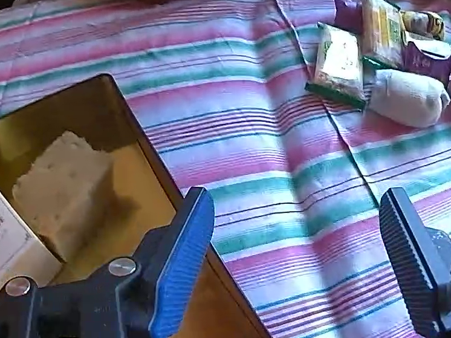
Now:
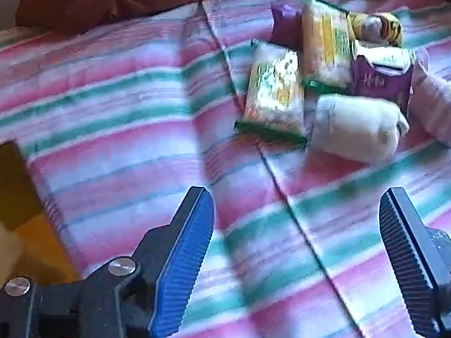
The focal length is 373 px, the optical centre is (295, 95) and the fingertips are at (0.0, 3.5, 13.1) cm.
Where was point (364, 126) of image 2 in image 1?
[415, 93]
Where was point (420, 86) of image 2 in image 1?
out of view
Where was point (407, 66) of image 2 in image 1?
[449, 55]
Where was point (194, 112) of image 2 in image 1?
[267, 76]
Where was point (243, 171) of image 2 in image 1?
[311, 123]
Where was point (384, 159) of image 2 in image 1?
[429, 125]
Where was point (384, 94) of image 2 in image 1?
[429, 73]
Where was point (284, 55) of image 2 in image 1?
[345, 37]
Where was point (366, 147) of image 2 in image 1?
[416, 110]
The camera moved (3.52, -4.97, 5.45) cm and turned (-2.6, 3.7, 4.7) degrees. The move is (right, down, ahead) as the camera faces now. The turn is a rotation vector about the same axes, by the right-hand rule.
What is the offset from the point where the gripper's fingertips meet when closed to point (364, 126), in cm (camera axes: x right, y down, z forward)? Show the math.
In image 1: (415, 93)
Lens distortion: small
With the camera's turn undone = (415, 93) rotated by (2.6, -3.7, -4.7) degrees = (388, 68)
Shift in y = 68 − 126 = -58 px
Pixels from centre = 68 − 95 = -27 px
Depth = (focal length × move down − pixels from centre × move ahead) / shift = (373 × (-4.97) − (-27) × 5.45) / (-58) = (-1853.81 − (-147.15)) / (-58) = -1706.66 / (-58) = 29.4 cm
Right of the camera = (x − centre x) × depth / focal length = (364 − 295) × 29.4 / 373 = 5.4 cm
Down from the camera = (y − centre y) × depth / focal length = (126 − 95) × 29.4 / 373 = 2.4 cm
Offset = (right, down, depth) − fingertips = (5.4, 2.4, 29.4) − (0.0, 3.5, 13.1) = (5.4, -1.1, 16.3) cm
Is that point where the fingertips would close? no
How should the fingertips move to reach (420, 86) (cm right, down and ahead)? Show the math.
In image 1: out of view, so can't triangulate
Depth by eye ≈ 33.3 cm
Right of the camera ≈ 11.6 cm
Down from the camera ≈ -0.9 cm
Offset = (right, down, depth) − fingertips = (11.6, -0.9, 33.3) − (0.0, 3.5, 13.1) = (11.6, -4.4, 20.2) cm
Is that point where the fingertips would close? no
